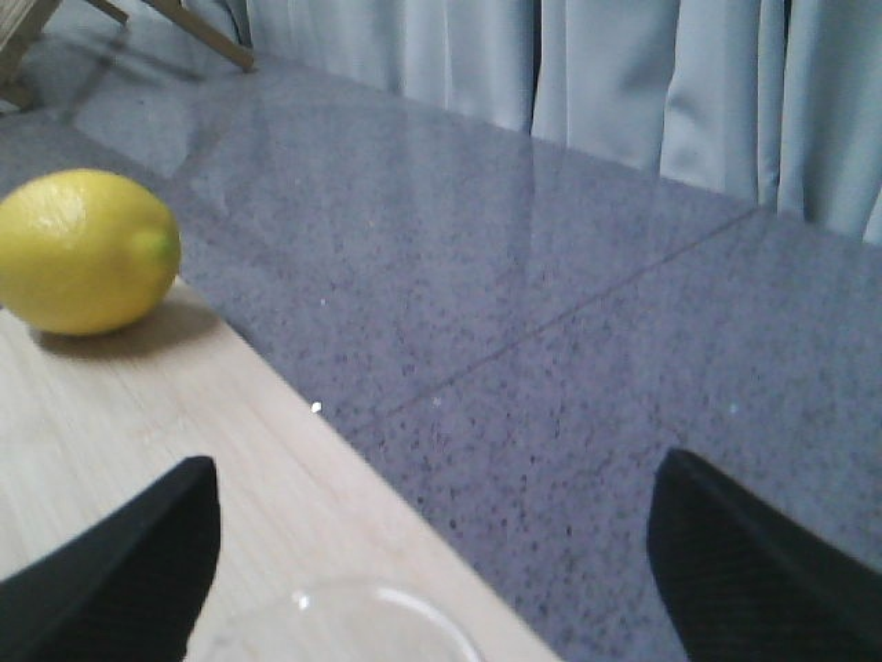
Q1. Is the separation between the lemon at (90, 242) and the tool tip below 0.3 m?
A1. yep

